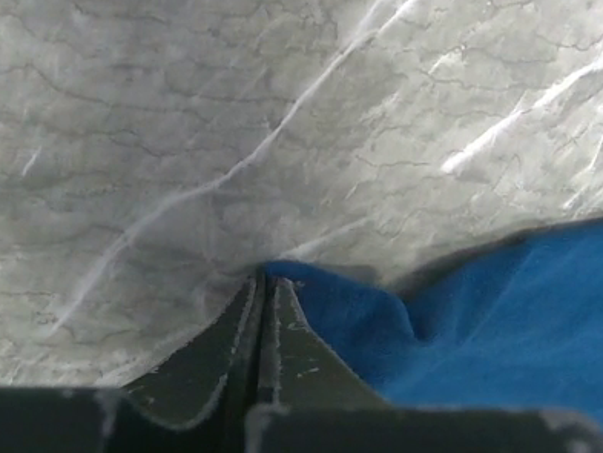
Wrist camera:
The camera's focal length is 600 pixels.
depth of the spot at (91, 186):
12 cm
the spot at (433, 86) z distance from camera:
14 cm
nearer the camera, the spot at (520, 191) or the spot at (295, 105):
the spot at (295, 105)
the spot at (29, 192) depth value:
12 cm
